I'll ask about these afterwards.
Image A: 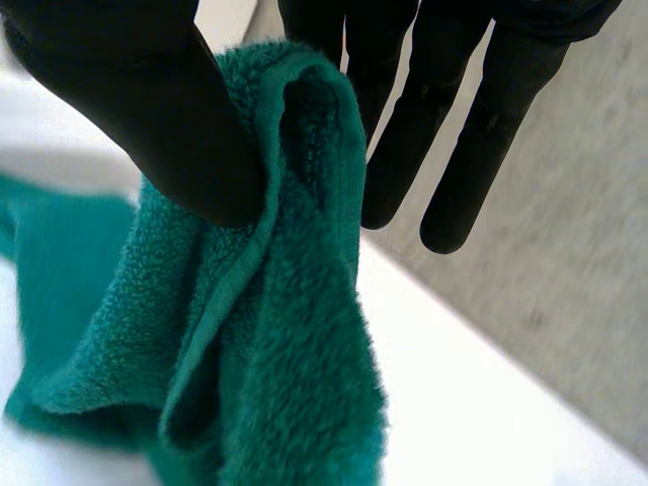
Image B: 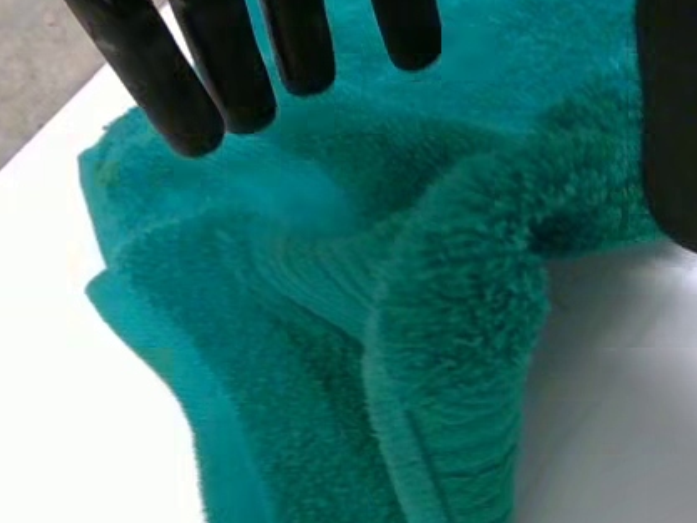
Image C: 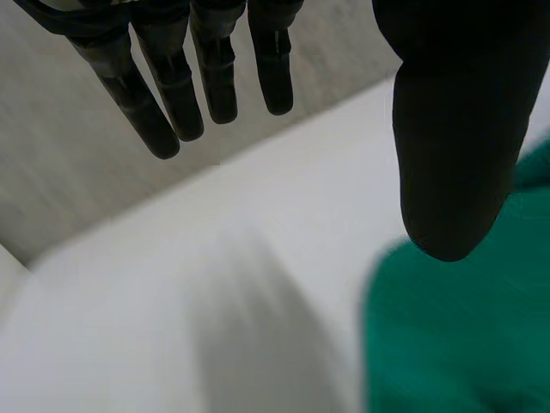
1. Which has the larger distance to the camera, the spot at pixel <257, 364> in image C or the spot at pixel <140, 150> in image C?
the spot at pixel <140, 150> in image C
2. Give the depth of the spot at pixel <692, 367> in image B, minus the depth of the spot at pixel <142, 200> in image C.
-45.0 cm
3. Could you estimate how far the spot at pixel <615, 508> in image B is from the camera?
13.3 cm
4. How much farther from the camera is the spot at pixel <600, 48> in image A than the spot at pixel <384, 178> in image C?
10.8 cm
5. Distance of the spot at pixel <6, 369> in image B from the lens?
34.6 cm
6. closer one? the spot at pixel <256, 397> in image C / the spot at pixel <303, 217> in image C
the spot at pixel <256, 397> in image C
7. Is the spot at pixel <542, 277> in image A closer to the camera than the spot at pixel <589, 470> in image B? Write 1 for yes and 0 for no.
0
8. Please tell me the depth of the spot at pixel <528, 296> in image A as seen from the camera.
59.6 cm
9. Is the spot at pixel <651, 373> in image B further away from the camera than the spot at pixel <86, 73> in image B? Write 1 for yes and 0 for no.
0
